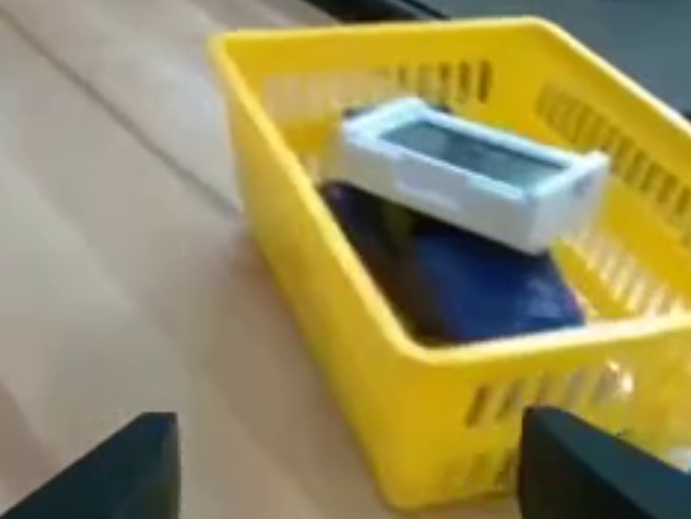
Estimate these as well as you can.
Q: Is the distance from the camera to pixel (354, 443) smaller than the distance from the camera to pixel (191, 131)?
A: yes
Q: how far apart pixel (155, 398) and pixel (354, 443)
Answer in mm. Leave out the unit.
A: 50
Q: Please report the distance between the lens and pixel (155, 398). Answer in mm. Leave out the unit.
A: 236
Q: Tell me the distance between the camera and pixel (680, 345). Answer in mm. Leave out the unit.
A: 196
